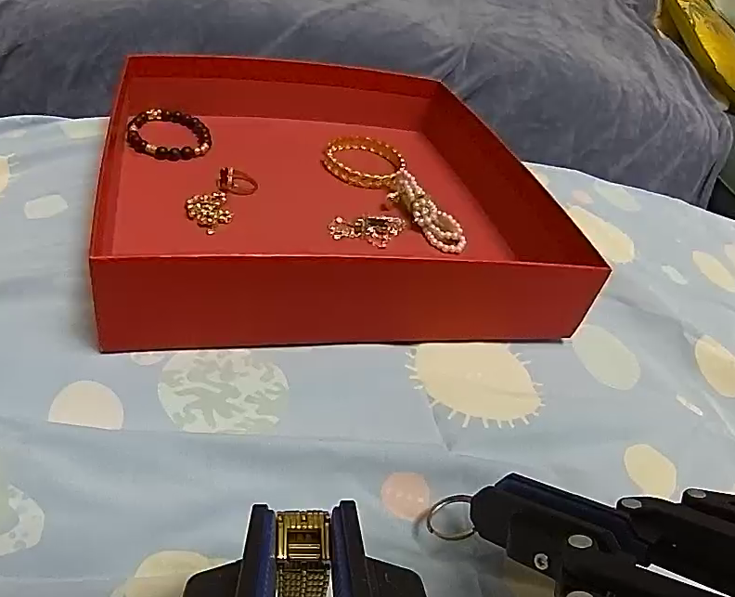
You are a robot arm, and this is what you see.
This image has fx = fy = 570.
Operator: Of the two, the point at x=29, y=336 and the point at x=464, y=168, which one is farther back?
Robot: the point at x=464, y=168
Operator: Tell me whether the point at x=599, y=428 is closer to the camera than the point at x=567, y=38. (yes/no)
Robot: yes
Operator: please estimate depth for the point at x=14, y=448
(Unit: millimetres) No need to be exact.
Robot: about 171 mm
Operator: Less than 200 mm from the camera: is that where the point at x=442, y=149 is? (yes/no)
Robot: no
